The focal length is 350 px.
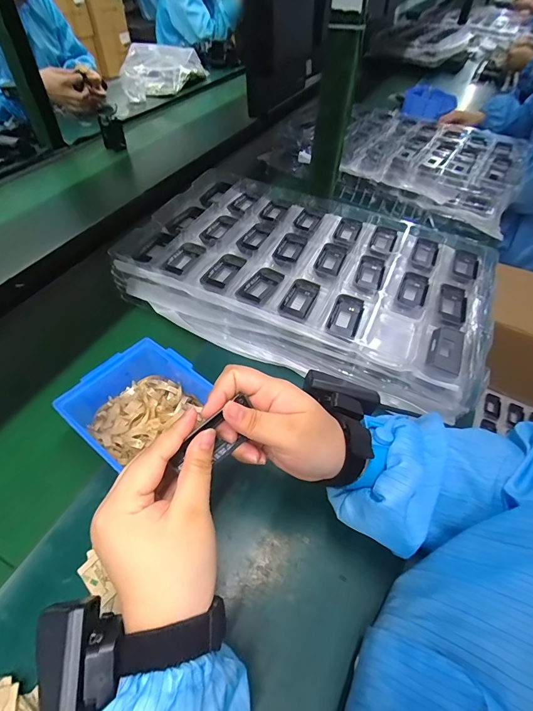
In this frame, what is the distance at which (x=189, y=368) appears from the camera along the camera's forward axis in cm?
38.7

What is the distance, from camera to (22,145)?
80.4 centimetres

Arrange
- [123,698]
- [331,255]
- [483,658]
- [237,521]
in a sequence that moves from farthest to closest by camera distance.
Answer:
[331,255]
[237,521]
[483,658]
[123,698]

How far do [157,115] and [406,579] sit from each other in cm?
146.0

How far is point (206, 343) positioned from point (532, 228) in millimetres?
859

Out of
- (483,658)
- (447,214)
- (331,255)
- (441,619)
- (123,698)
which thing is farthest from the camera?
(447,214)

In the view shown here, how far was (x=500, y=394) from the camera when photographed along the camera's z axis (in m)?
0.90

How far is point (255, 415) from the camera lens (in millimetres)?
266

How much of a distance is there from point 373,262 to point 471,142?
0.50 meters

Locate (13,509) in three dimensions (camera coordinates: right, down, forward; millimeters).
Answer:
(-261, 159, 365)

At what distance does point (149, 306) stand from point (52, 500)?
0.28 metres

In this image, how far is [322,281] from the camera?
0.49 meters

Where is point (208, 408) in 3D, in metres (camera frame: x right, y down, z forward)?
(-0.044, 0.040, 0.270)

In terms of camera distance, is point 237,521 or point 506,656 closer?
point 506,656

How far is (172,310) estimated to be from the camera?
1.615 feet

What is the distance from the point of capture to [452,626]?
0.23 m

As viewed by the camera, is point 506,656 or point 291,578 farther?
point 291,578

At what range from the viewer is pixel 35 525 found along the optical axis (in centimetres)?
35.5

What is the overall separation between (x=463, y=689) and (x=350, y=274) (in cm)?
43.5

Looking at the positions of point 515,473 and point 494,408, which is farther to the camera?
point 494,408

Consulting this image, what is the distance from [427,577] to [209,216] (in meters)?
0.56

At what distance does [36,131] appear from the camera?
814 millimetres

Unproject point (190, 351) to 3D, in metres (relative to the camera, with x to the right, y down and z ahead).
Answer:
(-0.109, -0.006, 0.510)
